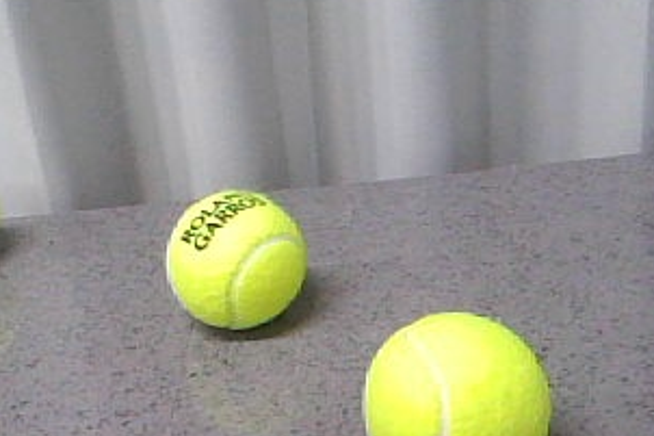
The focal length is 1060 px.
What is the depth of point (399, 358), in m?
0.379
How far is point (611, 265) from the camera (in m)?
0.539
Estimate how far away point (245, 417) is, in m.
0.458
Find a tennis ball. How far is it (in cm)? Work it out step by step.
Location: (458, 398)
Opposite edges: (364, 405), (551, 405)
Span in the image = 551 - 364 = 187 px
Actual span ≈ 6.5 cm
Distance = focal length × actual span / span in the image = 1060 × 6.5 / 187 = 36.8 cm
